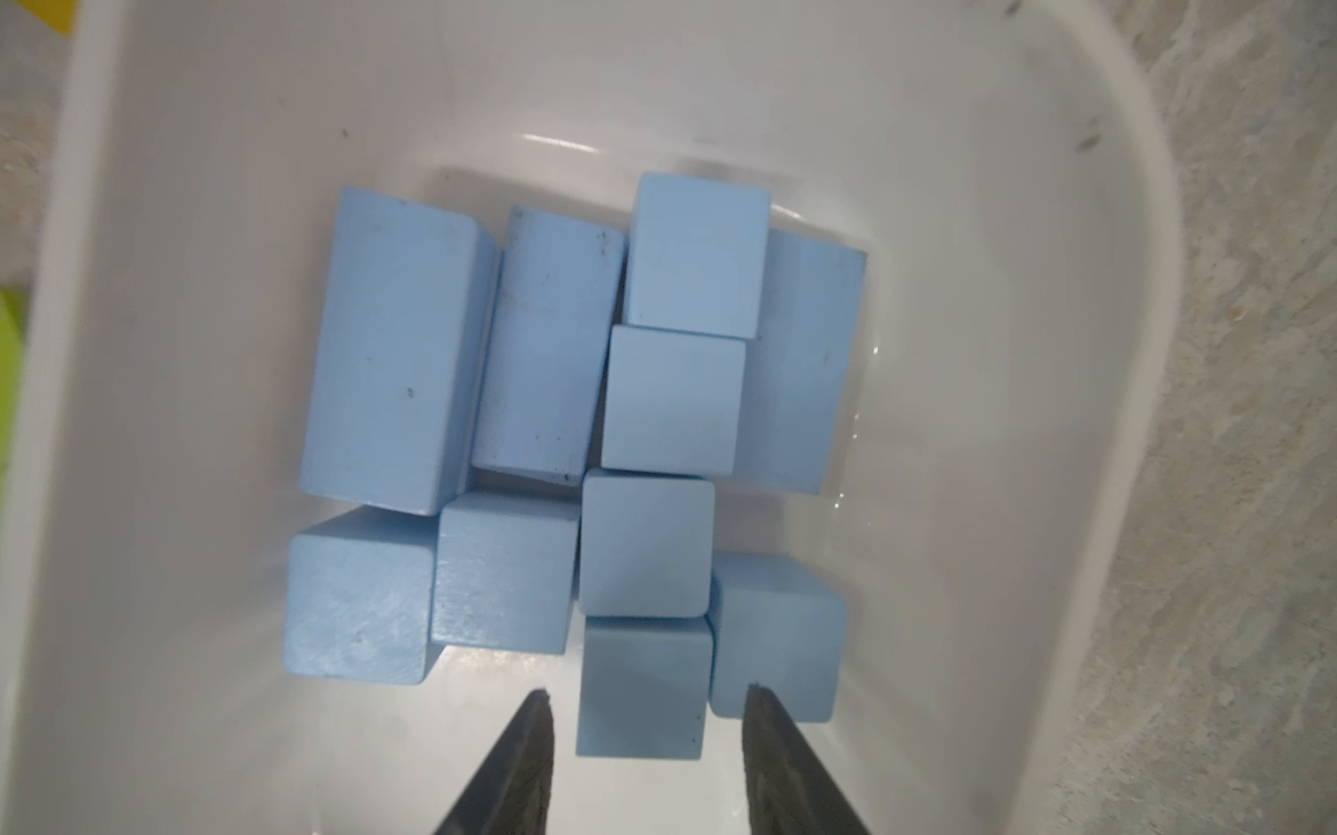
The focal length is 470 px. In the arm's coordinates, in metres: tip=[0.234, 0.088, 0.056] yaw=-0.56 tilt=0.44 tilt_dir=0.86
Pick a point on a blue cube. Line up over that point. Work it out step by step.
Blue cube: at (639, 687)
Going straight down, the gripper lands at: (647, 676)
Offset right in the image ≈ -0.002 m
Offset up in the image ≈ -0.002 m
Image right, in the arm's axes = (cos(yaw), sin(yaw)) = (cos(-0.56), sin(-0.56)) = (0.847, -0.531)
Image up, in the arm's axes = (-sin(yaw), cos(yaw)) = (0.531, 0.847)
Move = offset right * image right + offset up * image up = -0.002 * (0.847, -0.531) + (-0.002) * (0.531, 0.847) = (-0.003, -0.001) m
Goal = tip + move = (0.234, 0.088) + (-0.003, -0.001) = (0.231, 0.087) m
Length of the move = sqrt((-0.003)^2 + (-0.001)^2) = 0.003 m
Lined up before moving (within 0.02 m)? 0.003 < 0.02, so yes
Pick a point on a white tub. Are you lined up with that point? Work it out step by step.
White tub: at (216, 108)
Going straight down, the gripper lands at: (647, 676)
Offset right in the image ≈ -0.073 m
Offset up in the image ≈ 0.101 m
Image right, in the arm's axes = (cos(yaw), sin(yaw)) = (cos(-0.56), sin(-0.56)) = (0.847, -0.531)
Image up, in the arm's axes = (-sin(yaw), cos(yaw)) = (0.531, 0.847)
Move = offset right * image right + offset up * image up = -0.073 * (0.847, -0.531) + 0.101 * (0.531, 0.847) = (-0.008, 0.124) m
Goal = tip + move = (0.234, 0.088) + (-0.008, 0.124) = (0.226, 0.212) m
Length of the move = sqrt((-0.008)^2 + 0.124^2) = 0.124 m
Lined up (within 0.02 m)? 0.124 >= 0.02, so no
